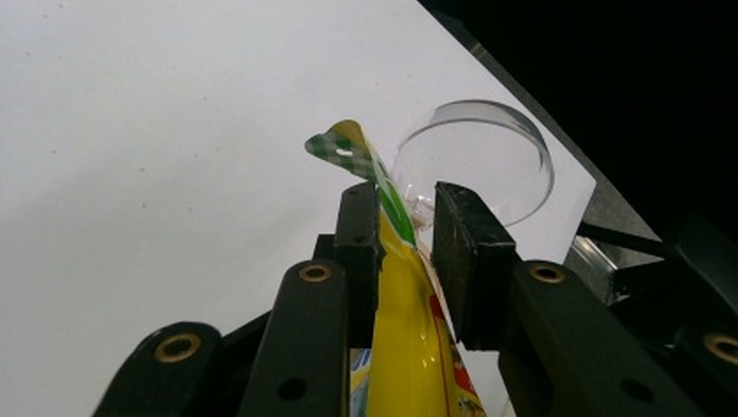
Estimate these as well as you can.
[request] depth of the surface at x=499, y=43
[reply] 101.6 centimeters
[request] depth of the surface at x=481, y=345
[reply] 8.5 centimeters
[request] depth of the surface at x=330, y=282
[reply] 7.0 centimeters
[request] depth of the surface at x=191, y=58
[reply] 31.0 centimeters
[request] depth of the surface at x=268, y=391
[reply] 4.9 centimeters
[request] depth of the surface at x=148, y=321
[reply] 24.0 centimeters
